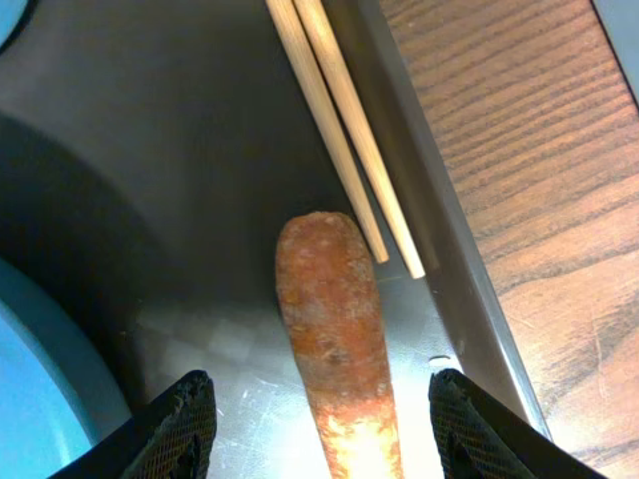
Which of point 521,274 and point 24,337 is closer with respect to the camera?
point 24,337

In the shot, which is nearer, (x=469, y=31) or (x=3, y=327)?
(x=3, y=327)

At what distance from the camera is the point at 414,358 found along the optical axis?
0.139m

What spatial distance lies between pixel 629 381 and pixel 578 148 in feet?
0.262

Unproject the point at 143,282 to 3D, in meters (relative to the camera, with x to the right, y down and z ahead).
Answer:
(-0.056, 0.014, 0.137)

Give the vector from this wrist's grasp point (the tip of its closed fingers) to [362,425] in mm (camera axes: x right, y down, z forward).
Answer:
(13, 16, 20)

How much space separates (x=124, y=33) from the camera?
133mm

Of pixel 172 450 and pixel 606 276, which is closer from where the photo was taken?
pixel 172 450

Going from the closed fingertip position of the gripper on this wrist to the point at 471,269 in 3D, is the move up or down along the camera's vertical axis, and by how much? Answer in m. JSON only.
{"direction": "up", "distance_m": 0.025}

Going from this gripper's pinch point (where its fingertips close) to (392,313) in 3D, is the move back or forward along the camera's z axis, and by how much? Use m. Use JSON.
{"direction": "forward", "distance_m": 0.043}

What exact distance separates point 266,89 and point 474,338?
10.0 cm

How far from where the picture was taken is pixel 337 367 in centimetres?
11.3

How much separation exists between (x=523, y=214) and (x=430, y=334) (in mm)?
49

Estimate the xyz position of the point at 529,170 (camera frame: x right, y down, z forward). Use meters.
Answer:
(0.067, -0.022, 0.139)

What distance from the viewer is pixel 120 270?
13.7 cm

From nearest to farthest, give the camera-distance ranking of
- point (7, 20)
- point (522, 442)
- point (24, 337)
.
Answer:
point (522, 442) < point (24, 337) < point (7, 20)

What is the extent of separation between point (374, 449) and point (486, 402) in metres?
0.053

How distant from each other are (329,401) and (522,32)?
0.415 ft

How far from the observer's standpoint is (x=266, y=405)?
0.140 metres

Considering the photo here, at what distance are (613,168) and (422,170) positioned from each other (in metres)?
0.065

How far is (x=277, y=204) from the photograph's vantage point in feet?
0.445

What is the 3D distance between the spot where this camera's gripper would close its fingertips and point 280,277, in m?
0.034

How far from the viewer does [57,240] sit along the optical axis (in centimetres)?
13.6

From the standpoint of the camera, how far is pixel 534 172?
0.139 metres

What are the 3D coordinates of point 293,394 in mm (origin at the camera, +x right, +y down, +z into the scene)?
(-8, 50, 139)

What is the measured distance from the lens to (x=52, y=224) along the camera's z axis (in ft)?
0.445

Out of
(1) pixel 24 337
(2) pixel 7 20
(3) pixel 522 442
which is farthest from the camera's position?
(2) pixel 7 20
